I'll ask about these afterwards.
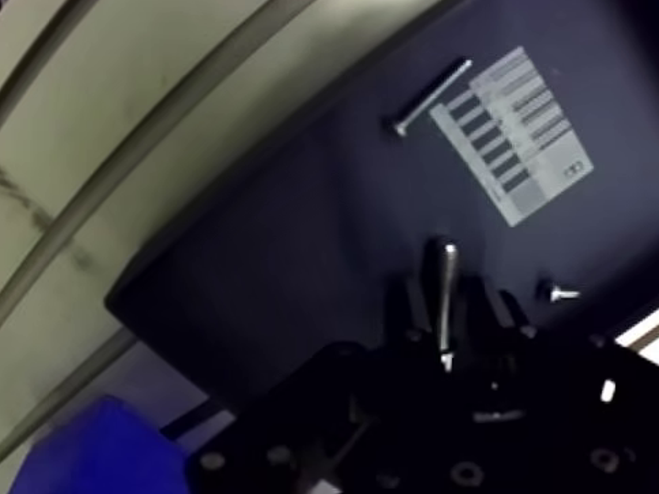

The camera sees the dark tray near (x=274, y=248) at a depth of 18 centimetres.
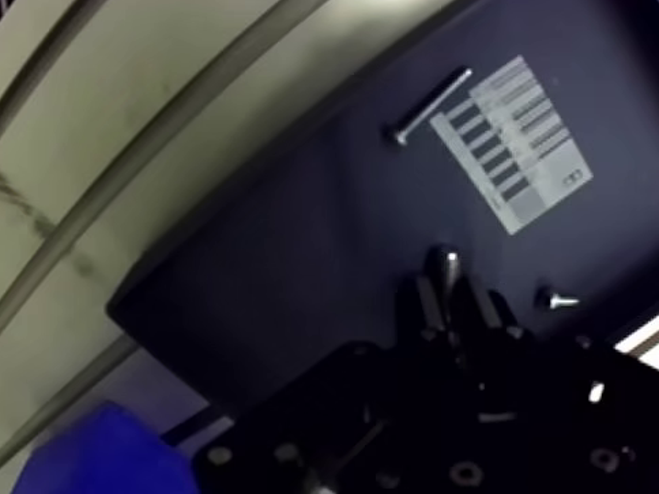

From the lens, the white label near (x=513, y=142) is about 16 centimetres away.
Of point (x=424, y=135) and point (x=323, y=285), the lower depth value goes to point (x=424, y=135).
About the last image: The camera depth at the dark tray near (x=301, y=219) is 17 centimetres.
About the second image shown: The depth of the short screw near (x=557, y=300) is 18 centimetres.
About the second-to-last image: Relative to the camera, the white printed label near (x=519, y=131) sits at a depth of 15 centimetres.
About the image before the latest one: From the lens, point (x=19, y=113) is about 16 centimetres away.
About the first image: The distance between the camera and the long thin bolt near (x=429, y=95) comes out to 15 centimetres.
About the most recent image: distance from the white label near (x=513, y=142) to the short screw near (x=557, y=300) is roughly 6 centimetres
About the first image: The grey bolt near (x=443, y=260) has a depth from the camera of 17 centimetres.
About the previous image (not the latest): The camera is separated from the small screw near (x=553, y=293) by 18 centimetres.
